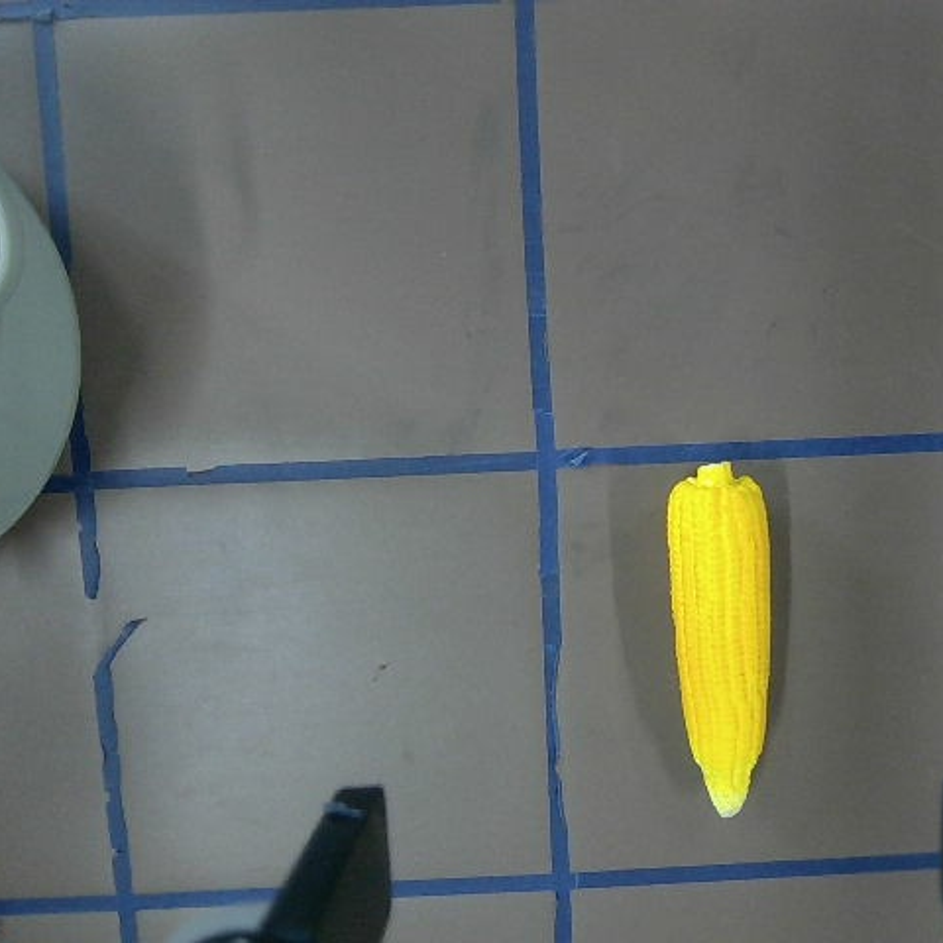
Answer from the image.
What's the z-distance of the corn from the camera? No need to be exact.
45 centimetres.

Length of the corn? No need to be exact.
19 centimetres.

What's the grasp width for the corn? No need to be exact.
5 centimetres.

